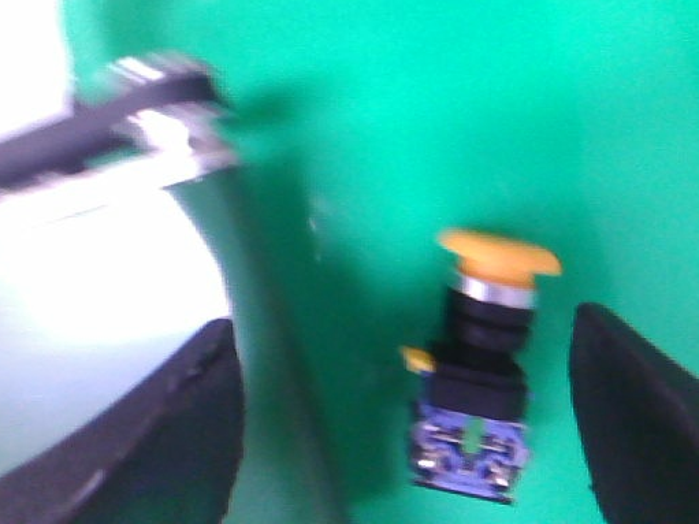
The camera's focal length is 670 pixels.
- What's the z-distance of the green tray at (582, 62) from the camera? In millimeters, please.
= 247
- Need the left-right offset of the green tray wrt the fingertips. In millimeters, please. Count right as positive.
= +65
- Is moving up or moving down in the wrist cam view what aims the gripper at the green tray?
= up
